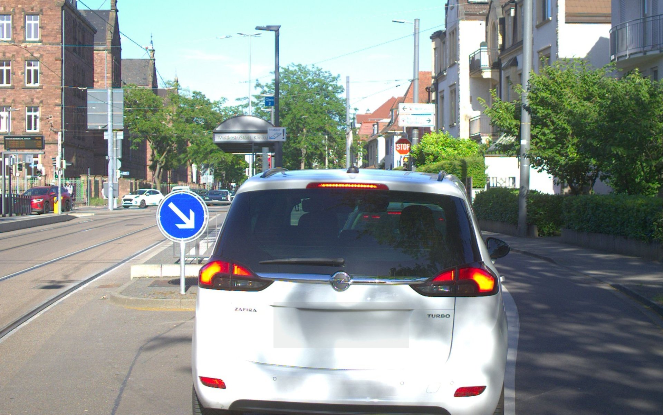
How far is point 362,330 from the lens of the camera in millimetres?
6279

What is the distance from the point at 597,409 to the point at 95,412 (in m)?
3.58

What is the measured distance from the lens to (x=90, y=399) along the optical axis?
27.8 ft

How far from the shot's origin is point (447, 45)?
248ft

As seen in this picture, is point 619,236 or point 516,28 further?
point 516,28

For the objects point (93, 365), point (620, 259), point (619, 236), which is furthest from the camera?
point (619, 236)

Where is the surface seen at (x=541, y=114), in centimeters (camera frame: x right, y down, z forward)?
(631, -261, 3521)

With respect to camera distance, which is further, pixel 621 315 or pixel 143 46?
pixel 143 46

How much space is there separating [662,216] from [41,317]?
14.2 metres

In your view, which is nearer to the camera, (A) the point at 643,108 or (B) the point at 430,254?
(B) the point at 430,254

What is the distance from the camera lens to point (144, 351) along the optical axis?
11046mm

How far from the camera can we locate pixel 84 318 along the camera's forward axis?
13.6 meters

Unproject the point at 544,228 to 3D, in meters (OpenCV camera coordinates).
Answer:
(6.23, 0.73, 34.20)

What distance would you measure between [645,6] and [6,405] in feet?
111

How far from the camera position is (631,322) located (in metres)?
14.0

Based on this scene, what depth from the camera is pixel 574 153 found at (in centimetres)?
3747

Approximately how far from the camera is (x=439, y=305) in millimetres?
6190

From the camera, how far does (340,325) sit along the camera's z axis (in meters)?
6.36

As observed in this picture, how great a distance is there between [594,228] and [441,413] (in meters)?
23.6

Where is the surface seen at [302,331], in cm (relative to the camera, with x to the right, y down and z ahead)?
(-14, 67, 630)

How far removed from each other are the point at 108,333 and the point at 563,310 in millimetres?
6113

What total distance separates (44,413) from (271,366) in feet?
7.89

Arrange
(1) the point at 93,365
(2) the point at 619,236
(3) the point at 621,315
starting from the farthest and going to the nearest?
(2) the point at 619,236 → (3) the point at 621,315 → (1) the point at 93,365
